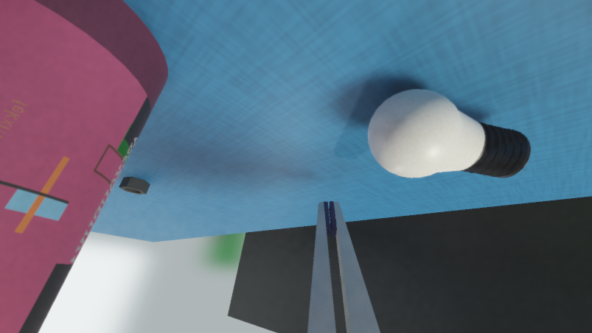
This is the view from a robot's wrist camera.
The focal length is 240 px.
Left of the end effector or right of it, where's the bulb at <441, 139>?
Right.
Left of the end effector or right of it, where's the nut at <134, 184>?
Left.
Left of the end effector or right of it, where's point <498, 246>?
Right.
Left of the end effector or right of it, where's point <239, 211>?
Left.
